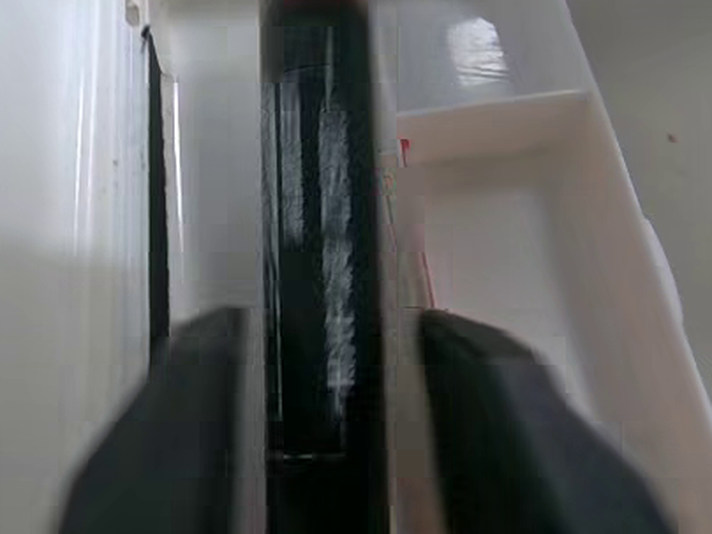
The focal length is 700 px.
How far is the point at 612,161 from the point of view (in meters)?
0.137

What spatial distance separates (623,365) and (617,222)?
28 mm

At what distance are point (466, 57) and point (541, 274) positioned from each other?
0.051 m

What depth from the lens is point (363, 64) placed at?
114 mm

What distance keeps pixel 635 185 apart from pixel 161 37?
4.01 inches

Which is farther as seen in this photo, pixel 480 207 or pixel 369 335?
pixel 480 207

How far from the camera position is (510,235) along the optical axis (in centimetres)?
13.4

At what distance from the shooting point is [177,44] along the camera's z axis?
151 mm

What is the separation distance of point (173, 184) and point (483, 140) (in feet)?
0.202

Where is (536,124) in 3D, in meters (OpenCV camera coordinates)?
(0.035, -0.028, 0.141)

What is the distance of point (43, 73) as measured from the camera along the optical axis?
0.117 m

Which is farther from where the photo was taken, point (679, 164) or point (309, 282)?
point (679, 164)

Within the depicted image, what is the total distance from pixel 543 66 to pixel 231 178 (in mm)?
69

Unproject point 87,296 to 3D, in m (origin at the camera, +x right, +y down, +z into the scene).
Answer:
(-0.043, 0.005, 0.108)

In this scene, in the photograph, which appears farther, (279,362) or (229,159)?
(229,159)

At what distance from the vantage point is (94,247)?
11.3 cm

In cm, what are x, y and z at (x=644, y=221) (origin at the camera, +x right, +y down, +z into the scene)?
(5.2, -0.8, 13.3)

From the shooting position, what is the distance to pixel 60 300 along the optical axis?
4.15 inches

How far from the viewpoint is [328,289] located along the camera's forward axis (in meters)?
0.101

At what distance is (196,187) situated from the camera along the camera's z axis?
13.4 centimetres

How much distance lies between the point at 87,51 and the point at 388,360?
0.081 meters
